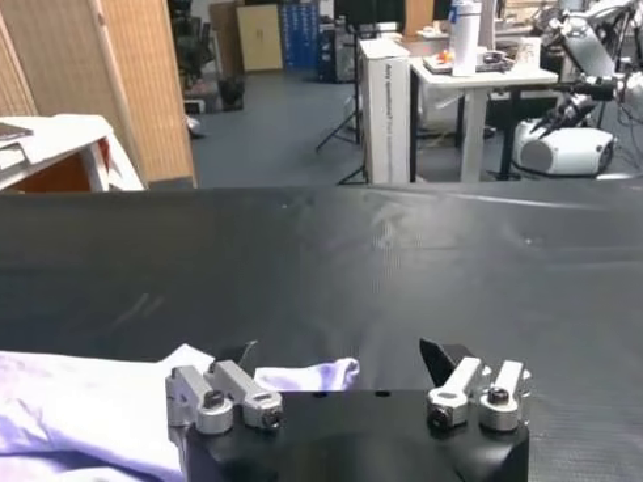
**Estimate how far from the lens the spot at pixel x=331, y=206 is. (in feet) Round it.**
The camera is 2 ft from the spot at pixel x=331, y=206.

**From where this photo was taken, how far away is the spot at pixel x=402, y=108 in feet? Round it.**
Approximately 4 ft.

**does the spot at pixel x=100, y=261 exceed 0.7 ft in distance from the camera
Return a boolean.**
True

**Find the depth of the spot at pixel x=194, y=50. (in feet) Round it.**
That's 17 ft.

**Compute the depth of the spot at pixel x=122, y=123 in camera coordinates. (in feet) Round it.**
About 7 ft.

